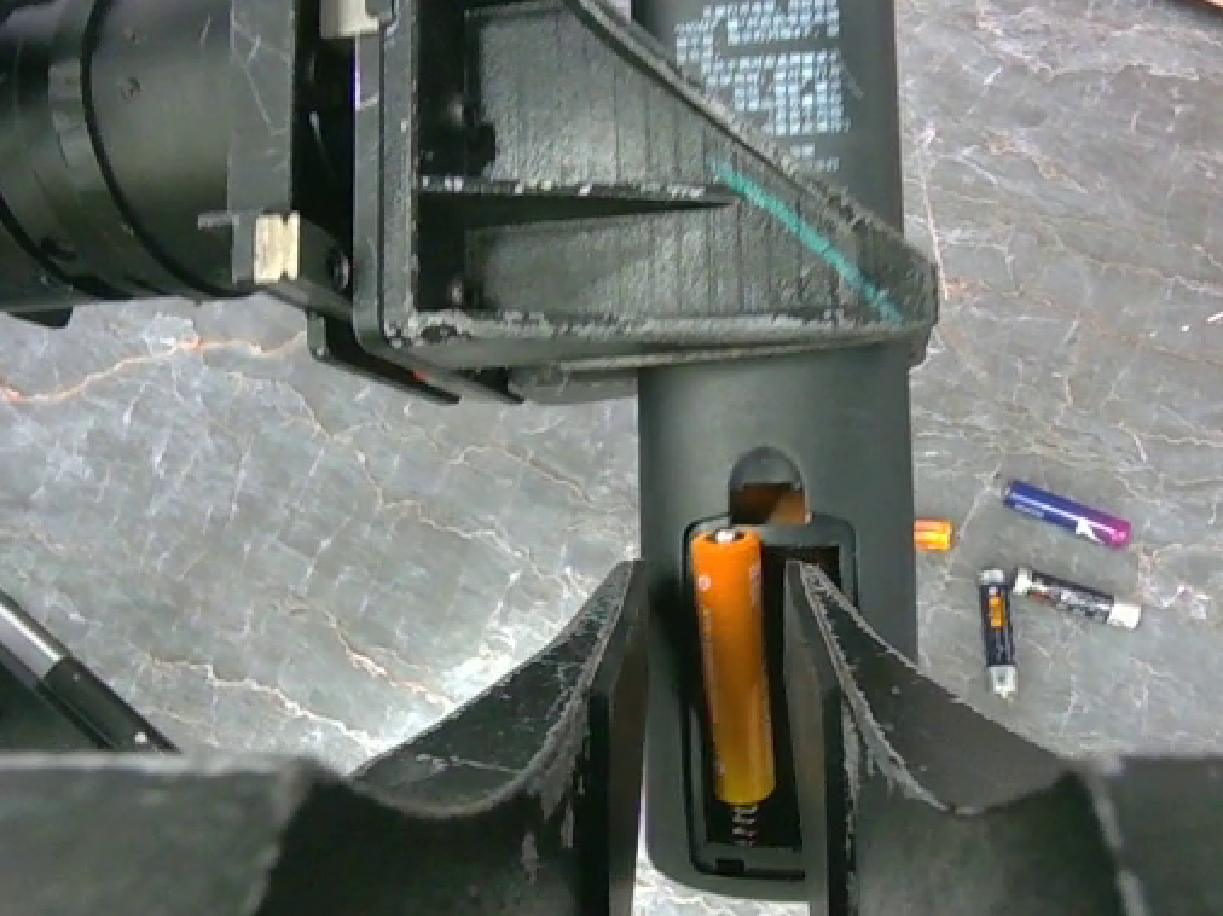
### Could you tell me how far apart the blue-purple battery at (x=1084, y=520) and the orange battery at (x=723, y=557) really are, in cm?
About 22.7cm, straight-line.

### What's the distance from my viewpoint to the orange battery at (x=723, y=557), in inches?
5.5in from the camera.

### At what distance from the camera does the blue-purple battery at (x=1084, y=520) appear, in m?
Roughly 0.329m from the viewpoint.

